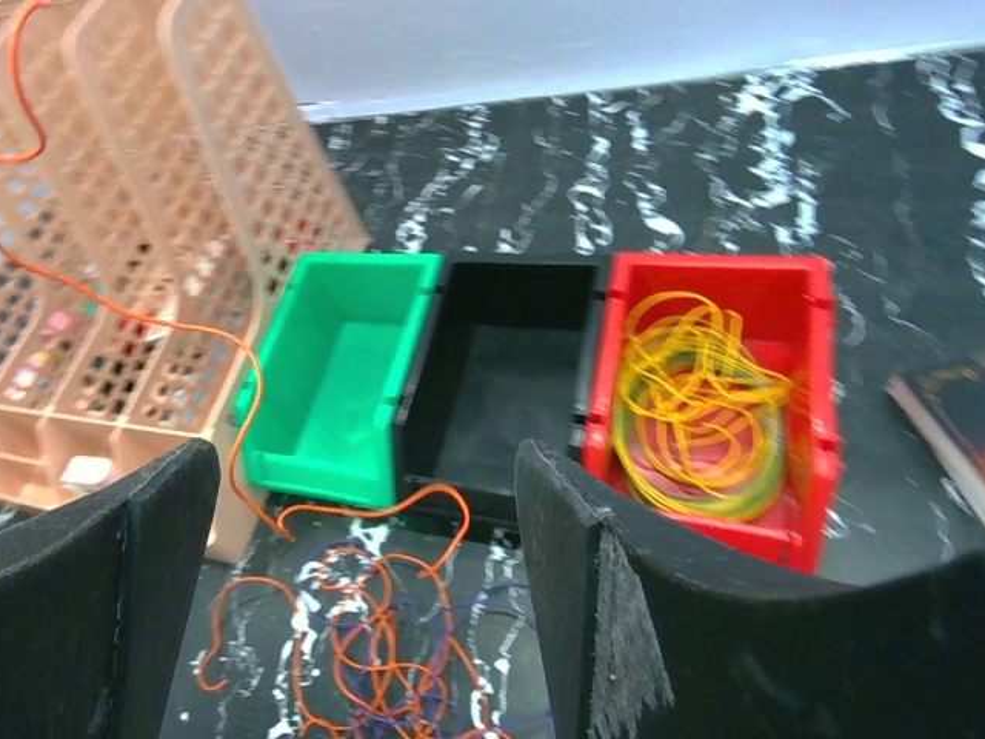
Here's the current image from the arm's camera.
My fingers vs the book: how far apart, left to right in cm? Roughly is fine. Digits only. Use signs: + is left. Answer: -34
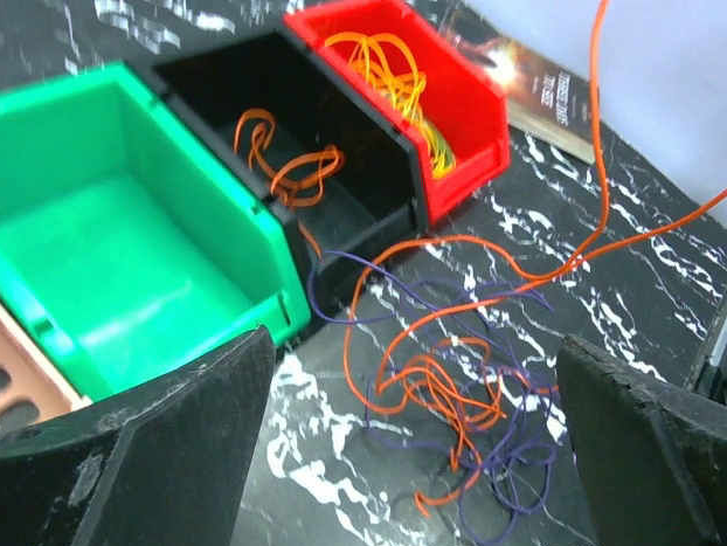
My fingers vs the green bin at pixel [123, 244]: how far apart, left to right in cm? Roughly is fine. Digits only. Use signs: + is left. Answer: +18
